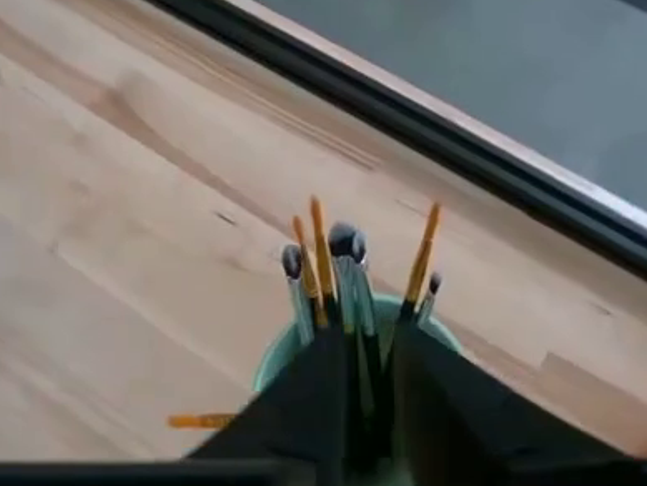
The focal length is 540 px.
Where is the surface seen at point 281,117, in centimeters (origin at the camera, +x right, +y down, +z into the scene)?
(-2.8, -8.4, 36.7)

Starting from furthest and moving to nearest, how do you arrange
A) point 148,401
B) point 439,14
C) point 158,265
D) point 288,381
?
point 439,14 > point 158,265 > point 148,401 > point 288,381

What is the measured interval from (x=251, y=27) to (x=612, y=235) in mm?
272

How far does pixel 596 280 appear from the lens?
32.7cm

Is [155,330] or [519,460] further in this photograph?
[155,330]

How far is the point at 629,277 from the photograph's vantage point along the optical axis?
328 mm

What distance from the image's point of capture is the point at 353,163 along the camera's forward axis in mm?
354

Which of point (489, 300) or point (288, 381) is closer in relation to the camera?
point (288, 381)

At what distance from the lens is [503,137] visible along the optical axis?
350 mm

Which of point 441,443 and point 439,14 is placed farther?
point 439,14

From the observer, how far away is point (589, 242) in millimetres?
331

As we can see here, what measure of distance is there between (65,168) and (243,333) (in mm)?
161

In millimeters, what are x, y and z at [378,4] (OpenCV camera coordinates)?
(153, -663, 1519)

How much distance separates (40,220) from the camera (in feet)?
1.108

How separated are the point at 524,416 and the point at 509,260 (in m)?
0.278

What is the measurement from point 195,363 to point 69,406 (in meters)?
0.071

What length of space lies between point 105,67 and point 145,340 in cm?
19.9

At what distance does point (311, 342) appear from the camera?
9.6 centimetres

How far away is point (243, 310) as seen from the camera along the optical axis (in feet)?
1.041

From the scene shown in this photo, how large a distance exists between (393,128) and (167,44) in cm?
17.3

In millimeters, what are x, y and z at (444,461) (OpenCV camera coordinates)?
(16, 30, 73)

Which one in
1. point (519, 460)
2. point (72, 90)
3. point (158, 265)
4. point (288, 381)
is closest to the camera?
point (519, 460)

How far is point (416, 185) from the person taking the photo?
34.9 cm
